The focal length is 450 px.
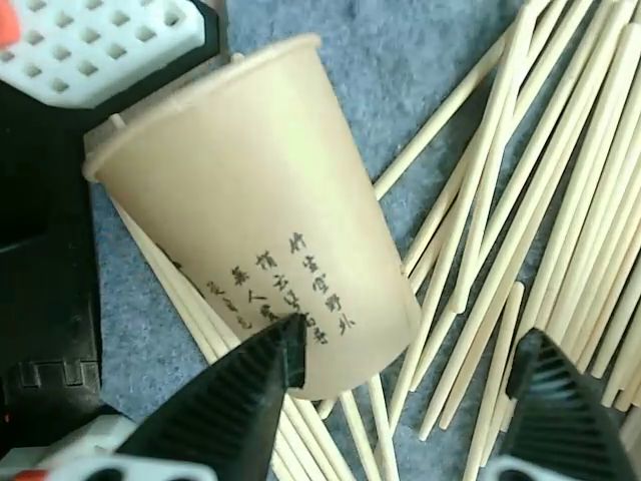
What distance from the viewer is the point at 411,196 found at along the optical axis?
17.7 cm

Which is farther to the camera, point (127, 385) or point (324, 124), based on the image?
point (127, 385)

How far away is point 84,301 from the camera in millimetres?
172

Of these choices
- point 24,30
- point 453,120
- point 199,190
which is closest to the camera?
point 199,190

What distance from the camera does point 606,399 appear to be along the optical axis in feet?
0.658

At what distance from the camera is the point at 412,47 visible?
164 millimetres

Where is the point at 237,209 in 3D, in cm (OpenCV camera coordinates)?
(-2.3, -0.8, 11.1)

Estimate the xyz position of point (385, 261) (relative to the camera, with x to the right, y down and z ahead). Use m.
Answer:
(0.016, 0.006, 0.136)

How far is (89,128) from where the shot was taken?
0.160 metres

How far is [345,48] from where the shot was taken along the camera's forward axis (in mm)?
162

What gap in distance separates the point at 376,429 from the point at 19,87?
0.184m

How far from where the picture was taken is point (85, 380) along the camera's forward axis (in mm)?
179

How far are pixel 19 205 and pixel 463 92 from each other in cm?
16.4

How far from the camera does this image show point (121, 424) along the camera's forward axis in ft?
0.593

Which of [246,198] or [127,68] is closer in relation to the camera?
[246,198]

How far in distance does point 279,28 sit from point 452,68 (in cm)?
6.4

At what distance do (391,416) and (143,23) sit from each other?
17.3 cm

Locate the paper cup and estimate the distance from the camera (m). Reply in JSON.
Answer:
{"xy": [250, 201], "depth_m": 0.111}
